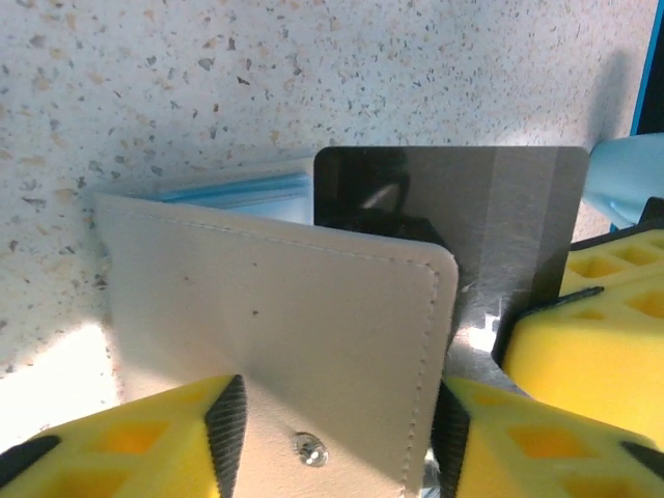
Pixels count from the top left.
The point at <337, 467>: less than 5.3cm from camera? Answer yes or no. No
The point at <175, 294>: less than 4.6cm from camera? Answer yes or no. No
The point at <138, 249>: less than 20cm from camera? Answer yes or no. Yes
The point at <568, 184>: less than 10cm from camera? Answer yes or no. Yes
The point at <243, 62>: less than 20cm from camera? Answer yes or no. Yes
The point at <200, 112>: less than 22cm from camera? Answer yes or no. Yes
